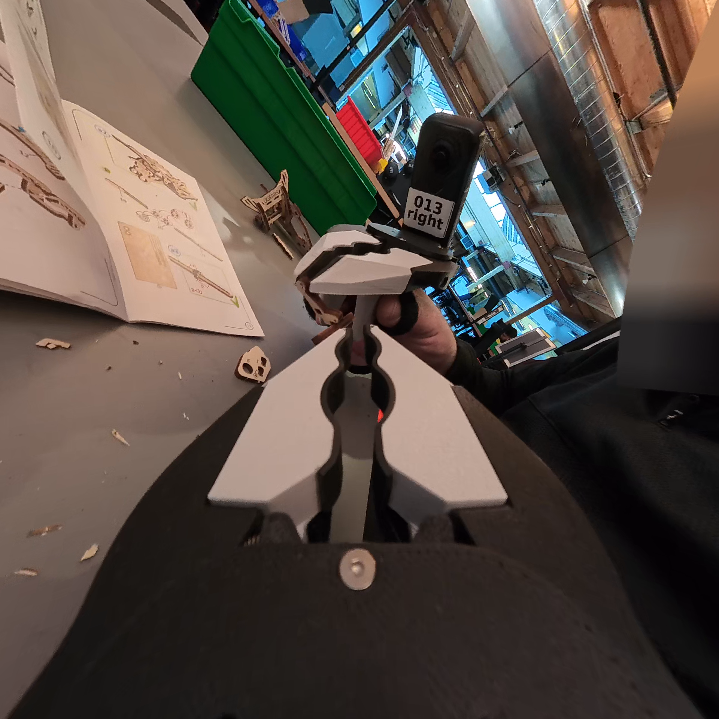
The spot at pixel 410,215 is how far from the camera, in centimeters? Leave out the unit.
25.4
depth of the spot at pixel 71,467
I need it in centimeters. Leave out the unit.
10.1
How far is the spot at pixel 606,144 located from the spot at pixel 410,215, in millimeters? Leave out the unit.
4195
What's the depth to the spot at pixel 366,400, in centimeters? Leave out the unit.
30.8
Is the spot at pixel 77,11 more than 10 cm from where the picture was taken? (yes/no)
Yes
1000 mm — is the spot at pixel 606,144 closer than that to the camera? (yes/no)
No
